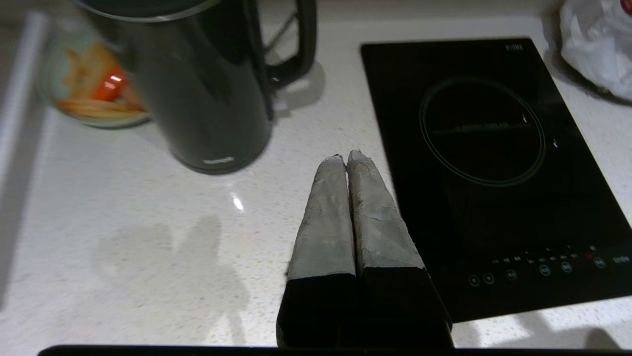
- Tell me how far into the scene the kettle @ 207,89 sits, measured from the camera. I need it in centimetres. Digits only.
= 29.5
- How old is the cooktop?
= The photo can't show how old the cooktop is.
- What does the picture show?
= A gripper with two grey-wrapped fingers hovers over a pale counter with a dark kettle, a black induction cooktop, a bowl with orange and red contents, and part of a white plastic bag.
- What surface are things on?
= A white speckled countertop.
